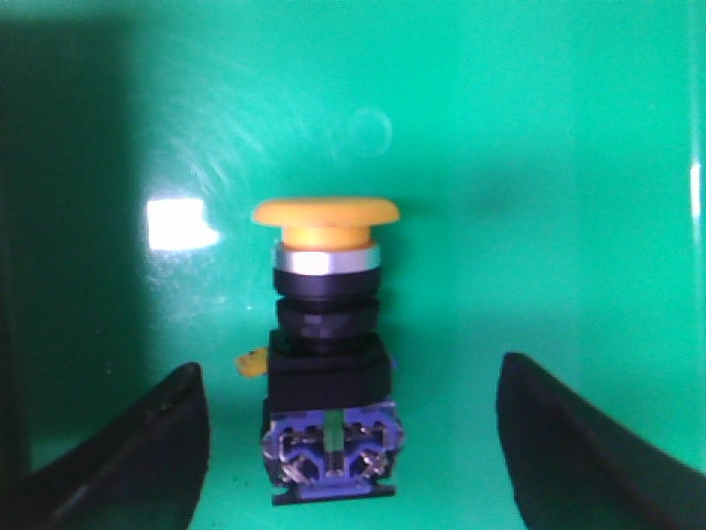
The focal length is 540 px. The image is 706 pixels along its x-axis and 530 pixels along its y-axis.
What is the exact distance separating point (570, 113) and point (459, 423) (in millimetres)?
109

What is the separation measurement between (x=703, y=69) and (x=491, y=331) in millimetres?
113

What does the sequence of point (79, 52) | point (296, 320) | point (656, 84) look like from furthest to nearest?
point (656, 84) → point (79, 52) → point (296, 320)

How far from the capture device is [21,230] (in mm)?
159

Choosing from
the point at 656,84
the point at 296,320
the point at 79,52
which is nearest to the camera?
the point at 296,320

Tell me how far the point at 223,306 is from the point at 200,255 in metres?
0.017

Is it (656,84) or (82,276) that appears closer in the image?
(82,276)

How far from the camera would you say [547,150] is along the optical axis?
17.9cm

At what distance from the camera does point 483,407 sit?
0.597ft

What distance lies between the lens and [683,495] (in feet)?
0.216

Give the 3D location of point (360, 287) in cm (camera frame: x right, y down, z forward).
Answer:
(0.3, 0.9, 13.7)

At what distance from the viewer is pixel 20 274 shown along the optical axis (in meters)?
0.159

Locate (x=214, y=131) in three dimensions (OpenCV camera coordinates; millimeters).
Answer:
(-41, -36, 165)

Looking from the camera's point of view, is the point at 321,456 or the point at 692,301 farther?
the point at 692,301

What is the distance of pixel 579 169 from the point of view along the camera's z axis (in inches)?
7.12

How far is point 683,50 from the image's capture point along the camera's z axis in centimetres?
18.3

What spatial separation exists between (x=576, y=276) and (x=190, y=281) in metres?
0.126

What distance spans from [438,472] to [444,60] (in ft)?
0.440

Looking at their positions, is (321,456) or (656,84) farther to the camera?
(656,84)

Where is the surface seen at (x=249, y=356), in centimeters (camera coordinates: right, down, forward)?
(-2.6, 2.7, 14.4)

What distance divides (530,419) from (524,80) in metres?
0.121

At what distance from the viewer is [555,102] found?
0.587 feet

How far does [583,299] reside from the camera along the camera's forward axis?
18.3 cm
